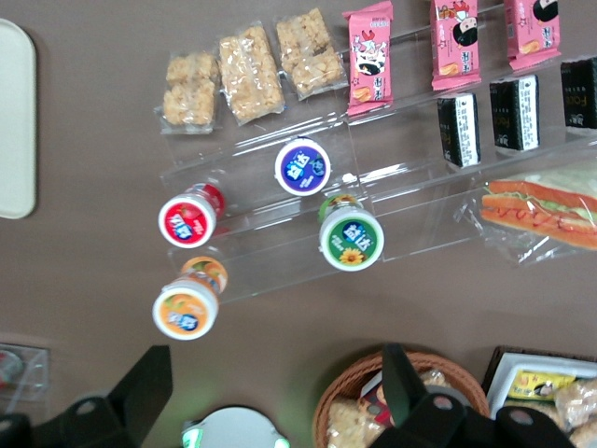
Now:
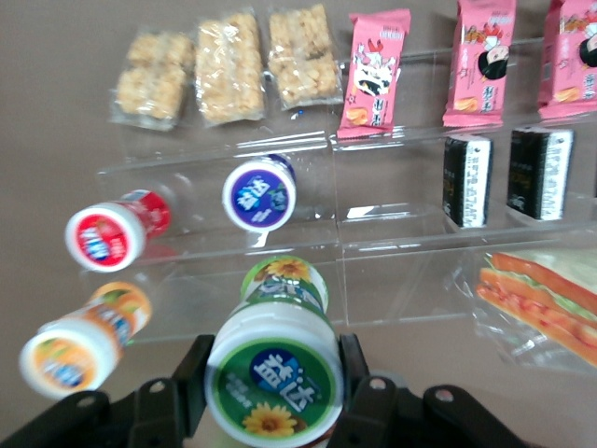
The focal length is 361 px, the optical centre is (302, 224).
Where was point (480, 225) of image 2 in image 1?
[476, 162]
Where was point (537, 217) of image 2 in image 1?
[520, 148]
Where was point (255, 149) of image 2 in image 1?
[283, 136]
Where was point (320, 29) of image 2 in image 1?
[319, 28]
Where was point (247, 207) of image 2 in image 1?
[295, 177]
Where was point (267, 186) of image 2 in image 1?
[307, 158]
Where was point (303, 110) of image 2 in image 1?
[314, 98]
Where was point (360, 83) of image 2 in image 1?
[360, 67]
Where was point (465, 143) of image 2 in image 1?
[453, 99]
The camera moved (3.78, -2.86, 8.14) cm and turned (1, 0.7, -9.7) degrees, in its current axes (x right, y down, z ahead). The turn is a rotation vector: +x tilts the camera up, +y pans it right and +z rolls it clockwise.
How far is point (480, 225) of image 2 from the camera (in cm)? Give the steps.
Same point in image 1: (476, 162)
Lens distortion: small
With the camera's turn undone = (476, 162) rotated by (-1, -0.7, 9.7) degrees = (478, 198)
Shift in y = 198 - 225 = -27 px
Pixels from centre = 198 - 224 = -26 px
Depth = (focal length * move down - pixels from centre * move ahead) / shift = (361 * (-2.86) - (-26) * 8.14) / (-27) = (-1032.46 - (-211.64)) / (-27) = -820.82 / (-27) = 30.4 cm
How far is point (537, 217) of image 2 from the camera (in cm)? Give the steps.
Same point in image 1: (520, 148)
Lens distortion: small
With the camera's turn undone = (520, 148) rotated by (-1, -0.7, 9.7) degrees = (523, 192)
Shift in y = 192 - 217 = -25 px
Pixels from centre = 192 - 224 = -32 px
Depth = (focal length * move down - pixels from centre * move ahead) / shift = (361 * (-2.86) - (-32) * 8.14) / (-25) = (-1032.46 - (-260.48)) / (-25) = -771.98 / (-25) = 30.9 cm
